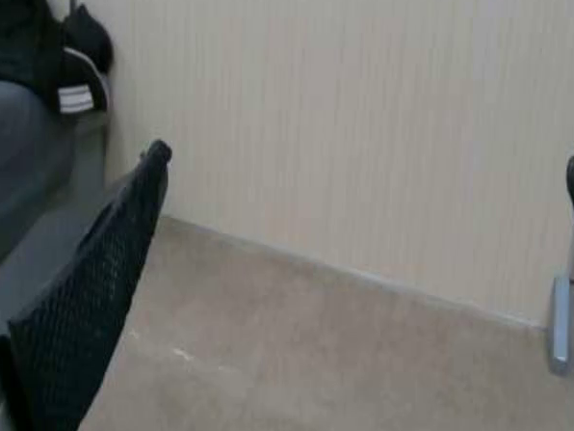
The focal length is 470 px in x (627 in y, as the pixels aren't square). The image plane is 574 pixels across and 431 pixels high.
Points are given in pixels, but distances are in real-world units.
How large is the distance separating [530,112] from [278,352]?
2.056ft

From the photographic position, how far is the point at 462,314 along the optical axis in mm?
1037

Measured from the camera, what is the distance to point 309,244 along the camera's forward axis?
1.176m

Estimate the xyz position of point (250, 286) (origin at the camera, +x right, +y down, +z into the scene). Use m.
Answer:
(-0.077, 0.118, 1.064)

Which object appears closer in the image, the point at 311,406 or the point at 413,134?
the point at 311,406

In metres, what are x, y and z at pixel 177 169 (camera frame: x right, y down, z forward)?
(-0.286, -0.092, 1.282)

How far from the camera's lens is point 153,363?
84.7 cm

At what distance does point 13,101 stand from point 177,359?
1.766ft

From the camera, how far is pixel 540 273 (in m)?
0.983

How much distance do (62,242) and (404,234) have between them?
103.4 cm

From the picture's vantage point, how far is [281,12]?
107.8 cm

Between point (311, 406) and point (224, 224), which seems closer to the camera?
point (311, 406)

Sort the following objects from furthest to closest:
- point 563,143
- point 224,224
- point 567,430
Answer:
point 224,224, point 563,143, point 567,430

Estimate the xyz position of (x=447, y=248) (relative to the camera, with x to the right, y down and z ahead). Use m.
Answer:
(0.365, 0.057, 1.048)

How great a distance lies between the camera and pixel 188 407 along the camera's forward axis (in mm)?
772

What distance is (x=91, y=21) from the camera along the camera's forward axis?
4.065 feet

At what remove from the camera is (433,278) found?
107.4 centimetres

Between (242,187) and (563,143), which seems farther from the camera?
(242,187)

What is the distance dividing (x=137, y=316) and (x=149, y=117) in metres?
0.465

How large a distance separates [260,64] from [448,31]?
1.435 feet

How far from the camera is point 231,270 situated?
1.121 metres

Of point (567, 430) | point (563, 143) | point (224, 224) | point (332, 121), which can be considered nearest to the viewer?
point (567, 430)

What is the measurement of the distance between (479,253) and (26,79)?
3.379ft
